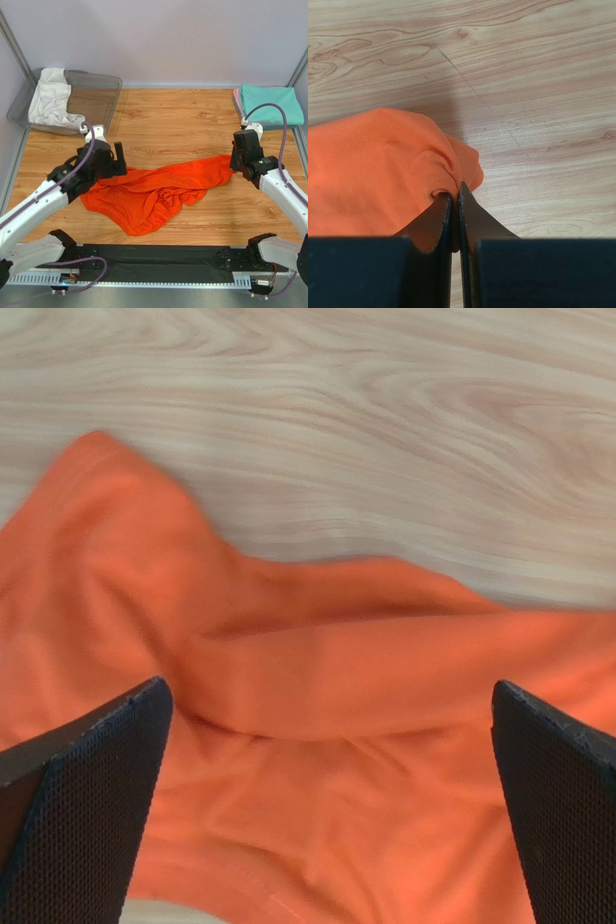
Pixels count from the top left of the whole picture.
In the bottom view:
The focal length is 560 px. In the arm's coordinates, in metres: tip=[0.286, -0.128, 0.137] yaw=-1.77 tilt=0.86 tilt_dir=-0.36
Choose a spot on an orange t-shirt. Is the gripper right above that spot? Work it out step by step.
Orange t-shirt: at (344, 655)
Where the gripper would land: (287, 653)
Error right in the image ≈ 0.029 m
Error up in the image ≈ -0.001 m
Image right, in the arm's axes = (cos(yaw), sin(yaw)) = (cos(-1.77), sin(-1.77)) = (-0.198, -0.980)
Image up, in the arm's axes = (-sin(yaw), cos(yaw)) = (0.980, -0.198)
Move = error right × image right + error up × image up = 0.029 × (-0.198, -0.980) + (-0.001) × (0.980, -0.198) = (-0.007, -0.028) m
New position = tip + move = (0.286, -0.128) + (-0.007, -0.028) = (0.279, -0.156) m
Length of the move = √((-0.007)² + (-0.028)²) = 0.029 m
Lined up (within 0.02 m)? 0.029 ≥ 0.02, so no
